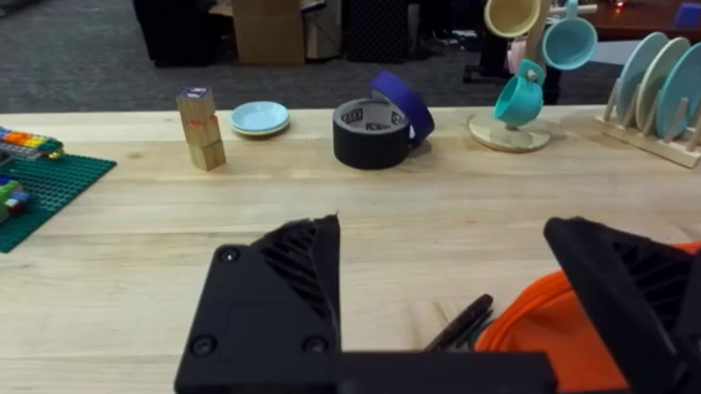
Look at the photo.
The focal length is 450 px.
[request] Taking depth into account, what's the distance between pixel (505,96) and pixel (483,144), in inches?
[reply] 2.5
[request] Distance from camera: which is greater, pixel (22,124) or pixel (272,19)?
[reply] pixel (272,19)
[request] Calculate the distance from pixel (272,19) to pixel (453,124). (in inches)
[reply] 104.7
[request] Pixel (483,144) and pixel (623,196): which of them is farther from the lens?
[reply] pixel (483,144)
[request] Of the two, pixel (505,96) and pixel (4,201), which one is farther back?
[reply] pixel (505,96)
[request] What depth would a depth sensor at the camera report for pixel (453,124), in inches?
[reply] 24.4
